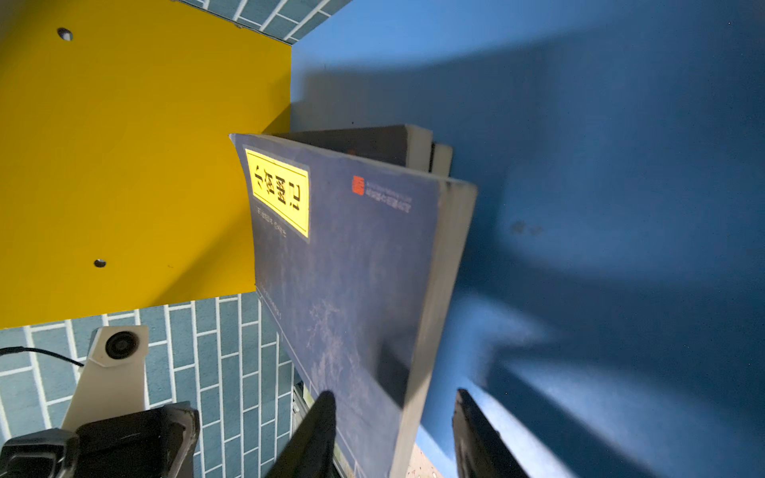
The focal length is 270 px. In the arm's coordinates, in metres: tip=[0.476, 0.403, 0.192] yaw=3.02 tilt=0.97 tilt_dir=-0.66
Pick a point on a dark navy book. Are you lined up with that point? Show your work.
Dark navy book: at (359, 226)
Going straight down, the gripper lands at: (387, 400)
Error right in the image ≈ -0.007 m
Error up in the image ≈ 0.058 m
Image right, in the arm's axes = (cos(yaw), sin(yaw)) = (cos(3.02), sin(3.02)) = (-0.993, 0.121)
Image up, in the arm's axes = (-sin(yaw), cos(yaw)) = (-0.121, -0.993)
Move = error right * image right + error up * image up = -0.007 * (-0.993, 0.121) + 0.058 * (-0.121, -0.993) = (0.000, -0.058) m
Goal = tip + move = (0.476, 0.403) + (0.000, -0.058) = (0.476, 0.345) m
Distance to move = sqrt(0.000^2 + (-0.058)^2) = 0.058 m
Lined up (within 0.02 m)? 0.058 >= 0.02, so no
